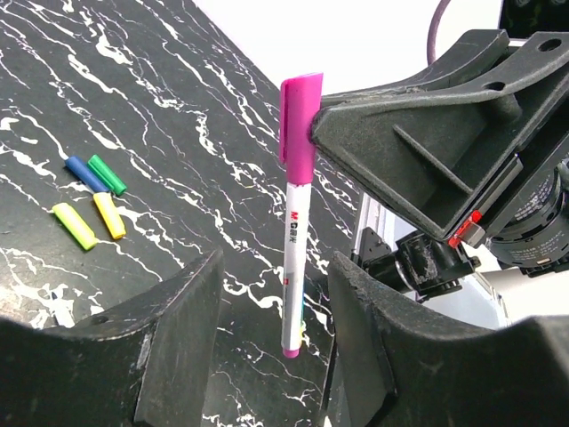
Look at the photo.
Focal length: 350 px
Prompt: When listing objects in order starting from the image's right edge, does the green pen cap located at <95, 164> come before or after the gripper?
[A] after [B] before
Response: [A]

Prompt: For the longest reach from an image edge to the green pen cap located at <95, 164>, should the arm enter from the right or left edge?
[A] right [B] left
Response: [A]

